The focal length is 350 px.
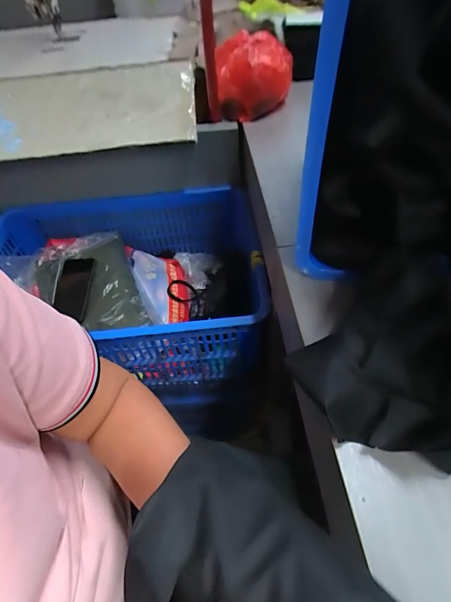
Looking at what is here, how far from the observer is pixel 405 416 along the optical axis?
0.319m

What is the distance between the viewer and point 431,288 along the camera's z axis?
1.076ft

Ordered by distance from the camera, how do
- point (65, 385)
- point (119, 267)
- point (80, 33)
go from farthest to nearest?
point (80, 33), point (119, 267), point (65, 385)

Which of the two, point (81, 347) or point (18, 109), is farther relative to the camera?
point (18, 109)

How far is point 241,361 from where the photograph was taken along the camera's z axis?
0.767 metres

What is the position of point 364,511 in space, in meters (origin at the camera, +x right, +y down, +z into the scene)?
(0.119, 0.180, 0.299)

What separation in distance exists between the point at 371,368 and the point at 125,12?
1905 mm

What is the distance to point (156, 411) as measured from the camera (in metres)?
0.323

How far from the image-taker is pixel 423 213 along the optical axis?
1.079ft

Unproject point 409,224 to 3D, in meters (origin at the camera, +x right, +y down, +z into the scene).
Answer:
(0.179, -0.075, 0.339)

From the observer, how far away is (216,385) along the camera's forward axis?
0.803 meters

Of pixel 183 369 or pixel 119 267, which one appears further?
pixel 119 267

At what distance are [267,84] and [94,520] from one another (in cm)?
83.4

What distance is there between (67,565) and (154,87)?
35.22 inches

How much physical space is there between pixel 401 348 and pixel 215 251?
25.78 inches

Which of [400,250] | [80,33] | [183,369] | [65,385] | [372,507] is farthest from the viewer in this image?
[80,33]

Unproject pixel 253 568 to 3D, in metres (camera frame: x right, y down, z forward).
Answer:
(0.016, 0.151, 0.197)

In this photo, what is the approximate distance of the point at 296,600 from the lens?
0.590ft

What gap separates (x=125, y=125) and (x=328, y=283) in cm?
56.3

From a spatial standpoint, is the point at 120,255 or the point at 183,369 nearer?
the point at 183,369

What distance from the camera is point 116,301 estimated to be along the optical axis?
2.524 ft

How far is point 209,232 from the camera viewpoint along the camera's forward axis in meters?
0.850

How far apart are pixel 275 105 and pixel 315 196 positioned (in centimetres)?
49.9
